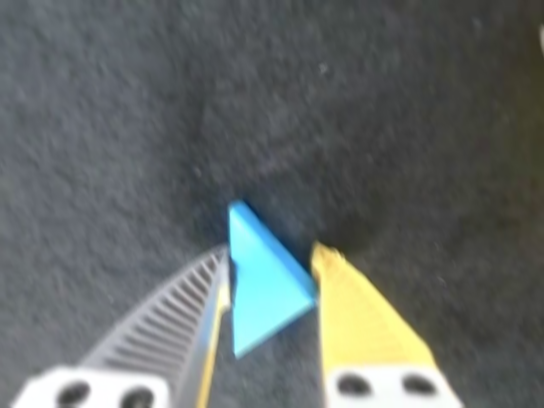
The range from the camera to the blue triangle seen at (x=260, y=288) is 10.7 centimetres.
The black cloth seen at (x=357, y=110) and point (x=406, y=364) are 5.8 centimetres apart.
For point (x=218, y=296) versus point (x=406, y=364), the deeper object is point (x=218, y=296).
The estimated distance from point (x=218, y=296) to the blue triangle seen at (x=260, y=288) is 1.2 centimetres.
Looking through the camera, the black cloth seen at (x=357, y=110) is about 9.4 centimetres away.
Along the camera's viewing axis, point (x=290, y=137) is 9.7 centimetres out.
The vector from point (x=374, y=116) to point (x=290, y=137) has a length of 2.1 centimetres.
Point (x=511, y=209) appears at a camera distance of 10.4 centimetres.
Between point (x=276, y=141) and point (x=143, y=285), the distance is 6.0 centimetres.
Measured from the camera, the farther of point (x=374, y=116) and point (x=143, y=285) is point (x=143, y=285).
